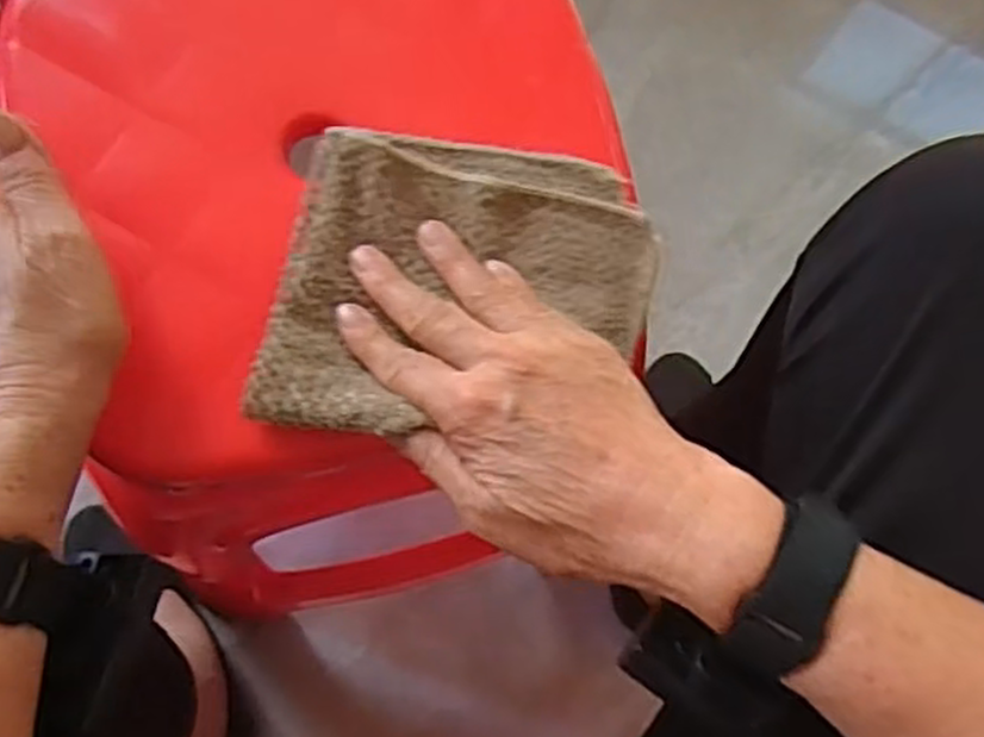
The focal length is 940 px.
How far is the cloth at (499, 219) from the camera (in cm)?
40.5
